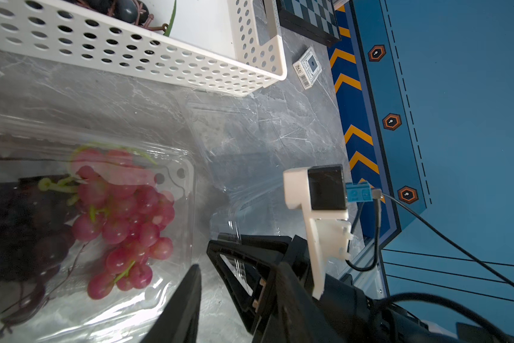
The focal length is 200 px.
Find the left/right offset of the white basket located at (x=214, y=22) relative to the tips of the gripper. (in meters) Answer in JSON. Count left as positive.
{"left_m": 0.042}

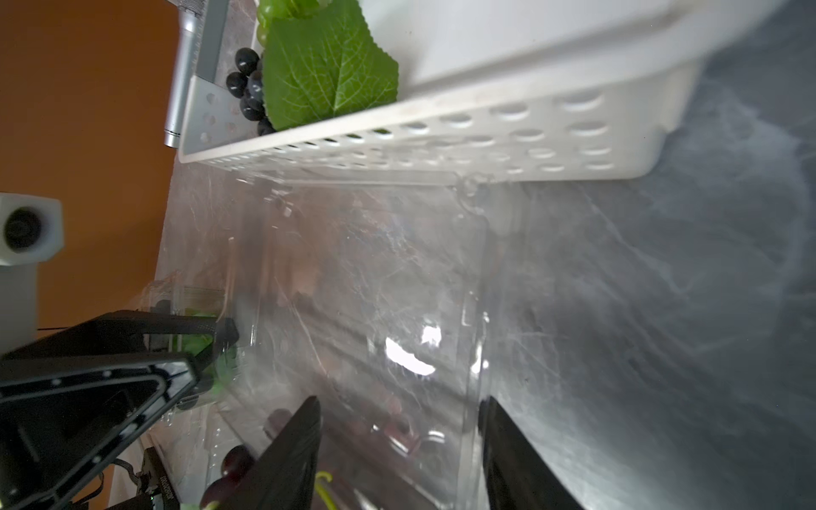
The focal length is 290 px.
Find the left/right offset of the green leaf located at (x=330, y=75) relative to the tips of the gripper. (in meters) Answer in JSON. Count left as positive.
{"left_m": 0.037}

